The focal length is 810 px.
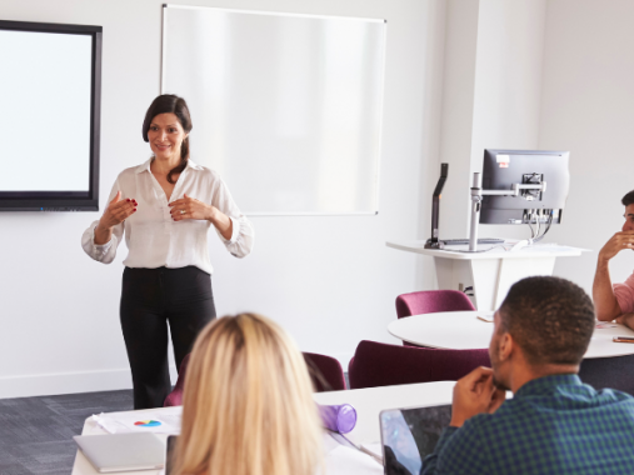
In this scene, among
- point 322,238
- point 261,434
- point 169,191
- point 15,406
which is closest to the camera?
point 261,434

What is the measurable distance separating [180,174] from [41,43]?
5.07 feet

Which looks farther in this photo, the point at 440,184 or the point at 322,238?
the point at 322,238

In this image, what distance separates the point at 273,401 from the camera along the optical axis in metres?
1.22

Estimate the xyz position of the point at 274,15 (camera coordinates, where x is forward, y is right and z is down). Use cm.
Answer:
(483, -26, -132)

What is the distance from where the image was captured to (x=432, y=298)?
3940 mm

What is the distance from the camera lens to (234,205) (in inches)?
133

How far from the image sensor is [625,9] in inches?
196

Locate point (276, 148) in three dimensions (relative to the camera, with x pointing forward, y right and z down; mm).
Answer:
(4930, -246, -543)

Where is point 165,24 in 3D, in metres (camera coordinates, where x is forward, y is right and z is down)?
(4.53, -0.86, -1.21)

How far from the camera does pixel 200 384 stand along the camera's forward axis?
4.00ft

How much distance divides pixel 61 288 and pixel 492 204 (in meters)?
2.38

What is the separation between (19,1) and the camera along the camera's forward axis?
417cm

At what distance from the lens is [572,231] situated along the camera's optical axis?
5.37 metres

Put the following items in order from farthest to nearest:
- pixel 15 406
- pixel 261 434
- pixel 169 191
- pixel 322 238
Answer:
pixel 322 238
pixel 15 406
pixel 169 191
pixel 261 434

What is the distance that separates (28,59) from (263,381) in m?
3.50

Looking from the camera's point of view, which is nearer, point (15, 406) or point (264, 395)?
point (264, 395)

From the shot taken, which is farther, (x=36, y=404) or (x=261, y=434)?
(x=36, y=404)

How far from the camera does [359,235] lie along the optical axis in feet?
17.3

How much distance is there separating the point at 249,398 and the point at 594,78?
4543 millimetres

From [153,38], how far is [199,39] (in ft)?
0.89

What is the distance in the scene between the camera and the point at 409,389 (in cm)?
243

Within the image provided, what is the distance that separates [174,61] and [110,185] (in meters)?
0.80
